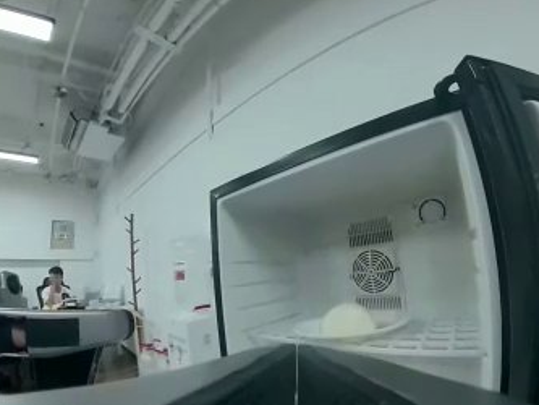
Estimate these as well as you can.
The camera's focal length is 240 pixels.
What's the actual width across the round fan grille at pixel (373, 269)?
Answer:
Around 7.8 centimeters.
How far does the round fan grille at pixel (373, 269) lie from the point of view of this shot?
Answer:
Around 43.6 centimeters.
